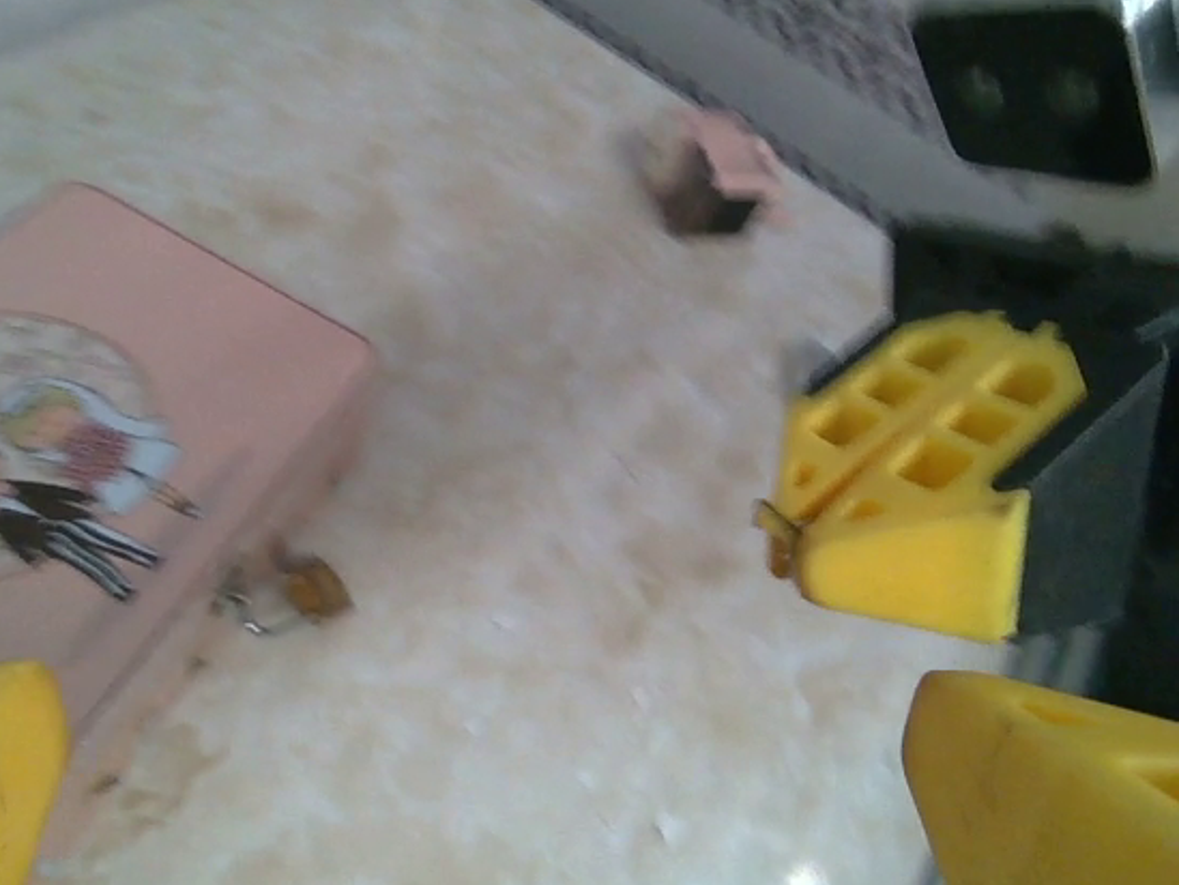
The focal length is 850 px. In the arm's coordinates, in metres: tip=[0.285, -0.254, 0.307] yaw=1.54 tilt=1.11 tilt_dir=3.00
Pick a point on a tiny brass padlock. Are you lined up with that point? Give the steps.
Tiny brass padlock: pixel (306, 587)
Spot straight below the gripper: below the image
Offset right in the image ≈ -0.022 m
Offset up in the image ≈ 0.128 m
Image right, in the arm's axes = (cos(yaw), sin(yaw)) = (cos(1.54), sin(1.54)) = (0.031, 1.000)
Image up, in the arm's axes = (-sin(yaw), cos(yaw)) = (-1.000, 0.031)
Move = offset right · image right + offset up · image up = -0.022 · (0.031, 1.000) + 0.128 · (-1.000, 0.031) = (-0.129, -0.018) m
New position = tip + move = (0.285, -0.254) + (-0.129, -0.018) = (0.156, -0.272) m
Length of the move = √((-0.129)² + (-0.018)²) = 0.130 m
Lined up (within 0.02 m)? 0.130 ≥ 0.02, so no
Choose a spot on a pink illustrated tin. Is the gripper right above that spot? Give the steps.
Pink illustrated tin: pixel (20, 458)
Spot straight below the gripper: below the image
Offset right in the image ≈ -0.134 m
Offset up in the image ≈ 0.141 m
Image right, in the arm's axes = (cos(yaw), sin(yaw)) = (cos(1.54), sin(1.54)) = (0.031, 1.000)
Image up, in the arm's axes = (-sin(yaw), cos(yaw)) = (-1.000, 0.031)
Move = offset right · image right + offset up · image up = -0.134 · (0.031, 1.000) + 0.141 · (-1.000, 0.031) = (-0.145, -0.130) m
New position = tip + move = (0.285, -0.254) + (-0.145, -0.130) = (0.140, -0.384) m
Length of the move = √((-0.145)² + (-0.130)²) = 0.195 m
Lined up (within 0.02 m)? 0.195 ≥ 0.02, so no
